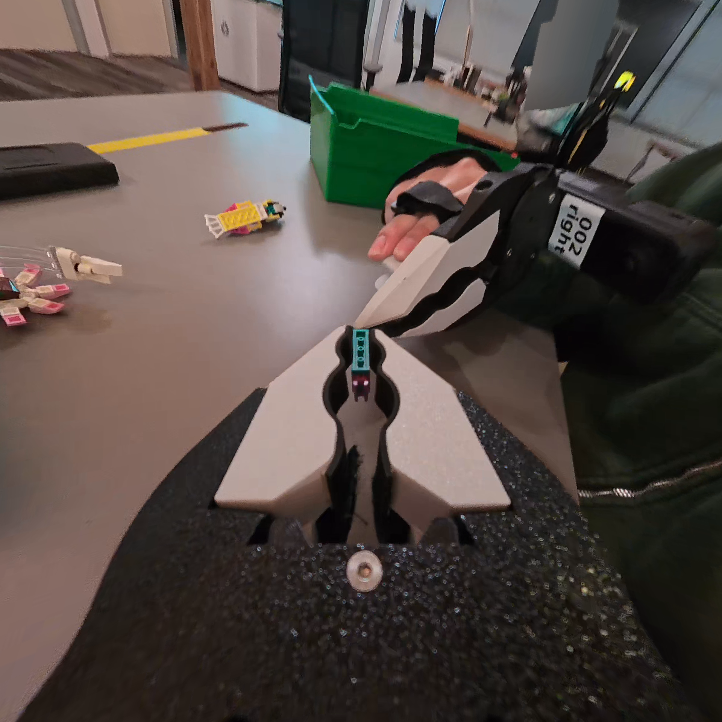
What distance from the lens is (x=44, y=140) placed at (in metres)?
0.36

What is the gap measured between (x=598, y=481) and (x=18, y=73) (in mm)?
4109

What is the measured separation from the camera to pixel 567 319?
33.4cm

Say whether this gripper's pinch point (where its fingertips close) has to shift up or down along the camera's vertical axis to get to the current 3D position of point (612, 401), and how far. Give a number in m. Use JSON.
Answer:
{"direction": "down", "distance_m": 0.049}

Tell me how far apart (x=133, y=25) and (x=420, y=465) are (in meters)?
5.45

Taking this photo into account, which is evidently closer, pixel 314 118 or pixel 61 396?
pixel 61 396

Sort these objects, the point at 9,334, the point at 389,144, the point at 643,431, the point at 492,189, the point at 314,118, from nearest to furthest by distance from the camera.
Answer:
1. the point at 492,189
2. the point at 9,334
3. the point at 643,431
4. the point at 389,144
5. the point at 314,118

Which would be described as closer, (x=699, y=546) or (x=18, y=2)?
(x=699, y=546)

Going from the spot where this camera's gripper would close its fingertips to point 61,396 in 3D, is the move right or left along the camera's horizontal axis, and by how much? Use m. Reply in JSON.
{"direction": "left", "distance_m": 0.171}

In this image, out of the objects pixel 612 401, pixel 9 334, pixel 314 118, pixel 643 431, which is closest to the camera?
pixel 9 334

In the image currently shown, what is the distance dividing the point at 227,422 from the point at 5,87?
11.991ft

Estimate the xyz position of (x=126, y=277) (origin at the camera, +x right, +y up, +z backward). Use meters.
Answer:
(-0.191, 0.068, -0.246)

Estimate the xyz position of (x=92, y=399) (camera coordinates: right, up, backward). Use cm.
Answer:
(-15.6, -2.2, -17.6)

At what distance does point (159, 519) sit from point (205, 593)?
0.070 feet

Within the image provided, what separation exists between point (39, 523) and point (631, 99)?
21.075ft

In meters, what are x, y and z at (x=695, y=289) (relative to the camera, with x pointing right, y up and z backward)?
(0.245, 0.052, -0.222)

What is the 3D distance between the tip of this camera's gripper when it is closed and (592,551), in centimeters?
11.7

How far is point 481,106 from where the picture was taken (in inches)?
83.21

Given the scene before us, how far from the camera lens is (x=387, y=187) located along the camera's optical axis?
434mm

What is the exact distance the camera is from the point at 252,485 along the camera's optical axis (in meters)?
0.07

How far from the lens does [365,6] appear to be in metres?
1.48

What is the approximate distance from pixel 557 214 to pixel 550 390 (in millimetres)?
152

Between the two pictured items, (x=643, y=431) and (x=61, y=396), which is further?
(x=643, y=431)

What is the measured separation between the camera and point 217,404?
0.634ft

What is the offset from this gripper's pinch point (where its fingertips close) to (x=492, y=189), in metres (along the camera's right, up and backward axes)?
(0.068, 0.073, -0.004)

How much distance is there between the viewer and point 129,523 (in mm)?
143

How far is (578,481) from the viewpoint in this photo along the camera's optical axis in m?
0.23
